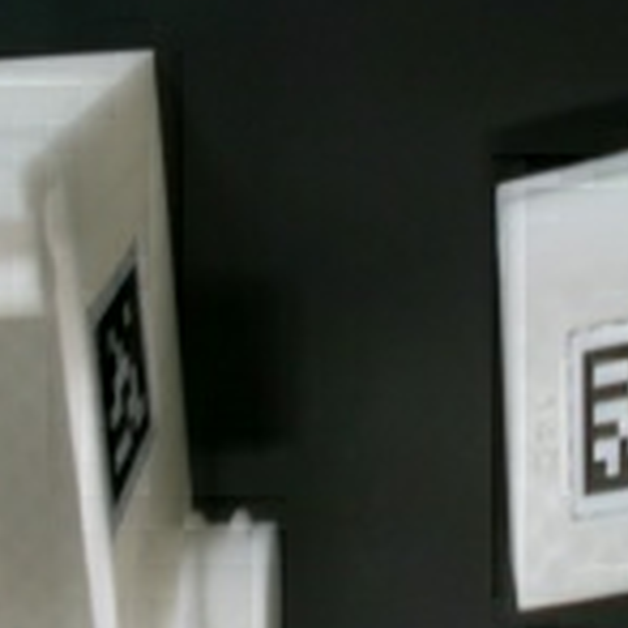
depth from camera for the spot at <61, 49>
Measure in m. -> 0.152 meters.
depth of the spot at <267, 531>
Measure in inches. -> 5.4 inches.
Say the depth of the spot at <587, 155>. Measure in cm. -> 14.5 centimeters.
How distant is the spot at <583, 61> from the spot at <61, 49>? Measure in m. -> 0.112 meters.
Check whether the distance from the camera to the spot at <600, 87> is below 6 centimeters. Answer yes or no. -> No.
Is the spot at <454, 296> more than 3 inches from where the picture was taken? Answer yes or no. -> Yes.
